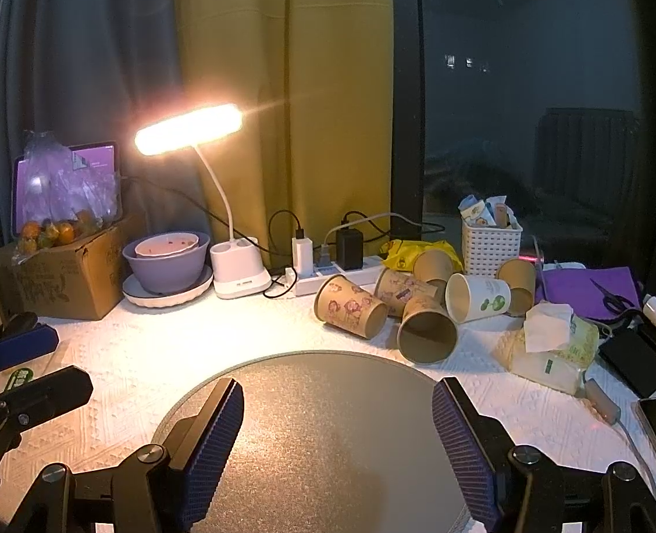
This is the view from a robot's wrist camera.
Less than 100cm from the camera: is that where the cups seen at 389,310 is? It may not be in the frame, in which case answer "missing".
Yep.
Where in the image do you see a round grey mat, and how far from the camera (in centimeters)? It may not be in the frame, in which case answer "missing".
314,432, 31cm
